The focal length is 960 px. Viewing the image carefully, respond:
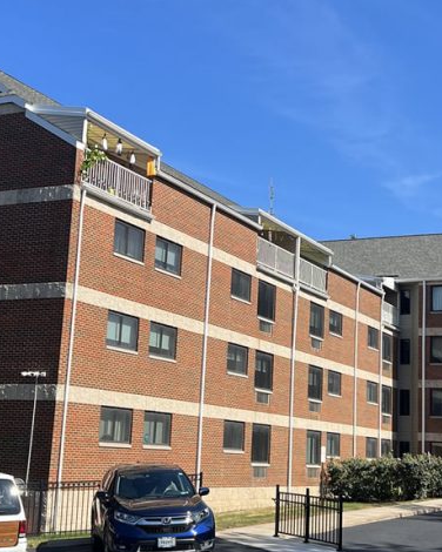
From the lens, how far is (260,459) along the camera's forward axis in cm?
3475

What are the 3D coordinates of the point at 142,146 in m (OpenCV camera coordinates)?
(-2.25, -3.76, 27.81)

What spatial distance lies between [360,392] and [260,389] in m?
11.6

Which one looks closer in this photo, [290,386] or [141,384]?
[141,384]

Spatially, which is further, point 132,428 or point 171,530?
point 132,428

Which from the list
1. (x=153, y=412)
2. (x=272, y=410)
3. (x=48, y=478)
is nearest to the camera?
(x=48, y=478)

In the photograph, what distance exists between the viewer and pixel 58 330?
24.3 meters

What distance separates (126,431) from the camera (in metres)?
26.8

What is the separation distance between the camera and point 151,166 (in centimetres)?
2754

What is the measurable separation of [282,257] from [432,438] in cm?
1951

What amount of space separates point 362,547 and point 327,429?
68.4 ft

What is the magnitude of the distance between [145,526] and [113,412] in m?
9.63

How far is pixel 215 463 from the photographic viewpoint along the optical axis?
103 ft

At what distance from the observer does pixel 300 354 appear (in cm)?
3844

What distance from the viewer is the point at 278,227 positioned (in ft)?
122

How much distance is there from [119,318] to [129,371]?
1.51m

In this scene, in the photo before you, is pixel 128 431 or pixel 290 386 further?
pixel 290 386

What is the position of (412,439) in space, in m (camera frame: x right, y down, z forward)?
(10.33, 8.85, 52.26)

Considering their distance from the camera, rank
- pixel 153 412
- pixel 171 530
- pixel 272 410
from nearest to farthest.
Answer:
pixel 171 530
pixel 153 412
pixel 272 410

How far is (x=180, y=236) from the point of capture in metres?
29.6

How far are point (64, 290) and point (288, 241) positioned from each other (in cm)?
1631

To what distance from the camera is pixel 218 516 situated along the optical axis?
95.7 ft

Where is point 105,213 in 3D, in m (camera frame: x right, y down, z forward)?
(-3.10, -1.69, 25.95)
